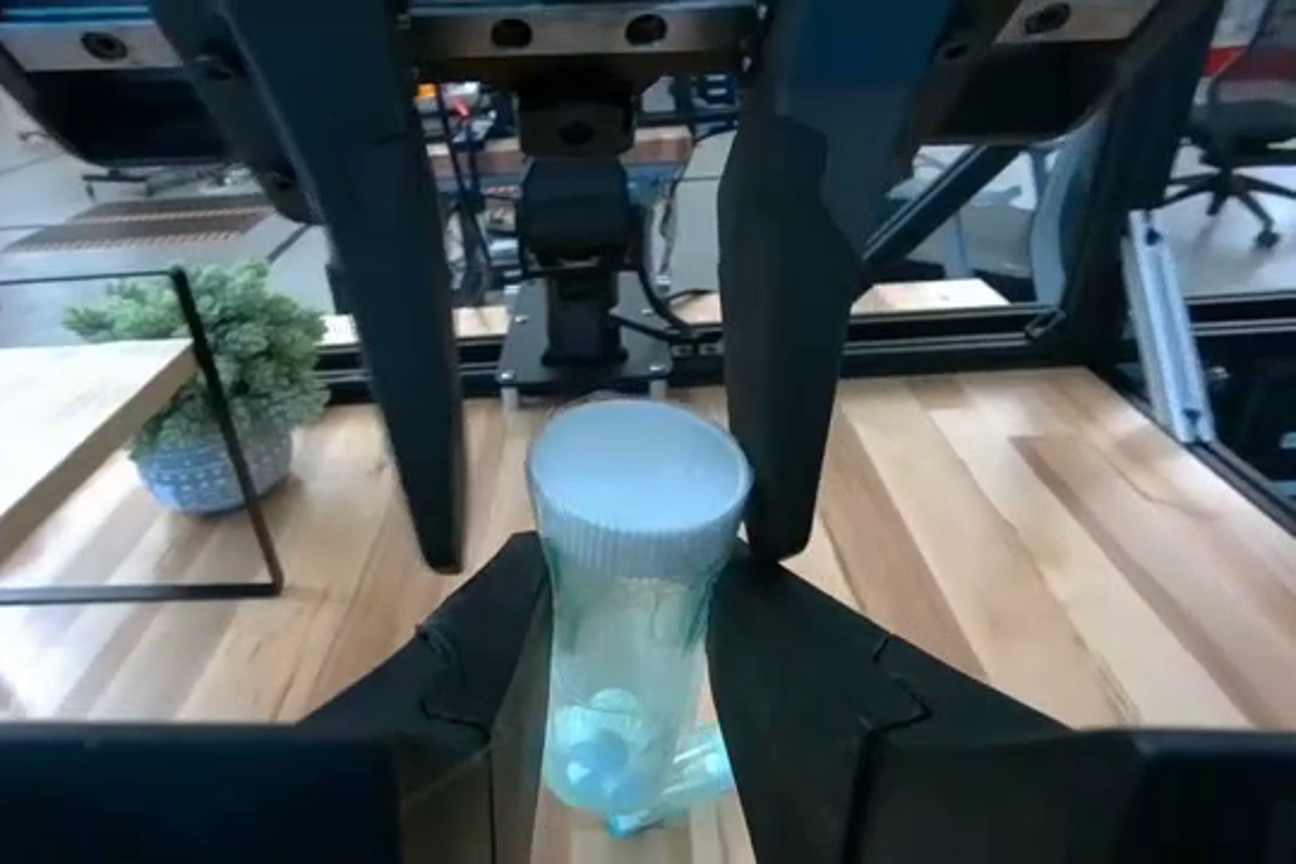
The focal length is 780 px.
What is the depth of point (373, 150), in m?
0.090
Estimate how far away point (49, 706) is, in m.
0.355
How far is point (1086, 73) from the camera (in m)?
0.124
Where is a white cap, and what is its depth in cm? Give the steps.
Location: (637, 466)
Opposite edges: (530, 485), (746, 493)
Size in pixels = √((746 - 530)² + (493 - 485)²) = 216 px
True size ≈ 2.6 cm
Depth = focal length × true size / size in pixels = 780 × 2.6 / 216 = 9.4 cm
